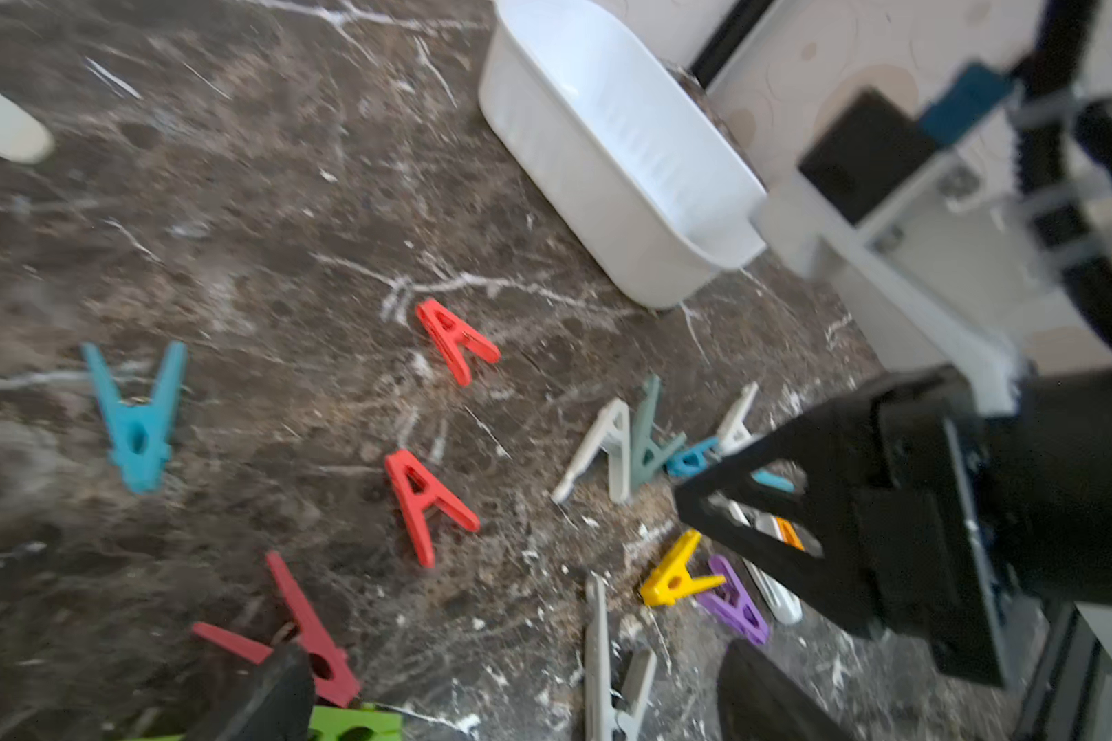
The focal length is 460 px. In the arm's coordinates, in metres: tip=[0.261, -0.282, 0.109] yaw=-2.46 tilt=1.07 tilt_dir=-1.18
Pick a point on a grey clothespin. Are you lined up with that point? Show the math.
Grey clothespin: pixel (600, 711)
Going straight down, the gripper lands at: (386, 680)
Gap right in the picture ≈ 0.089 m
Gap up in the picture ≈ -0.011 m
Picture right, in the arm's axes = (cos(yaw), sin(yaw)) = (cos(-2.46), sin(-2.46)) = (-0.777, -0.630)
Picture up, in the arm's axes = (-sin(yaw), cos(yaw)) = (0.630, -0.777)
Move = gap right × picture right + gap up × picture up = 0.089 × (-0.777, -0.630) + (-0.011) × (0.630, -0.777) = (-0.076, -0.048) m
Goal = tip + move = (0.261, -0.282) + (-0.076, -0.048) = (0.185, -0.330) m
Length of the move = √((-0.076)² + (-0.048)²) = 0.090 m
Lined up (within 0.02 m)? 0.090 ≥ 0.02, so no
